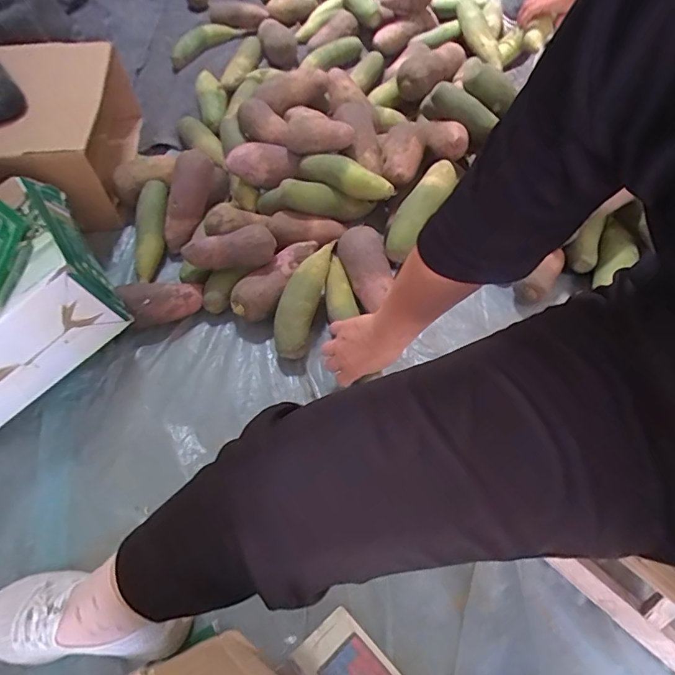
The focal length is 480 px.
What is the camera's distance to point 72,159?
810 mm

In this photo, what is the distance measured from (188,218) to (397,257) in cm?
38.6

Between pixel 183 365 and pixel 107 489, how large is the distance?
8.07 inches

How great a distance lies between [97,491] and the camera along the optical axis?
0.640 m

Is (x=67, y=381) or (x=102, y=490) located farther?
(x=67, y=381)

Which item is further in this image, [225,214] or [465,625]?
[225,214]

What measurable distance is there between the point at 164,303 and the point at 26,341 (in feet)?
0.648

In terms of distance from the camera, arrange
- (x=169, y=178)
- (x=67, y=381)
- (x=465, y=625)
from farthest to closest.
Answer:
(x=169, y=178) → (x=67, y=381) → (x=465, y=625)

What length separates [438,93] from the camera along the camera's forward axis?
872 mm

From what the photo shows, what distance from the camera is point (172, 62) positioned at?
132.5 centimetres

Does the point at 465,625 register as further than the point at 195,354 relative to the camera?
No

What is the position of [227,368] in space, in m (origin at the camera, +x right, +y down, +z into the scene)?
(-0.172, 0.049, 0.744)

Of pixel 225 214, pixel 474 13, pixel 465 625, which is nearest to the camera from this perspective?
pixel 465 625

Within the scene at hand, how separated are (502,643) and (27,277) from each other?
2.339ft

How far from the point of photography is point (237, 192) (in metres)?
0.911

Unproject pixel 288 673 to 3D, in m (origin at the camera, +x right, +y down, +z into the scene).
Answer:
(-0.046, 0.318, 0.451)

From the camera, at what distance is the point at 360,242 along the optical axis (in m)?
0.776

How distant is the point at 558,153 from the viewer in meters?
0.267

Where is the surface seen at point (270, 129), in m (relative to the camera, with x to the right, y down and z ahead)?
(-0.127, -0.395, 0.906)

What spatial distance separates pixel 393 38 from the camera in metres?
1.158

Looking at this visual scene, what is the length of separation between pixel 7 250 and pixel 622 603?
0.847 meters

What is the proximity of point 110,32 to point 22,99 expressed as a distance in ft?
1.979

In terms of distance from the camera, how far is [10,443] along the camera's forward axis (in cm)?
68.2
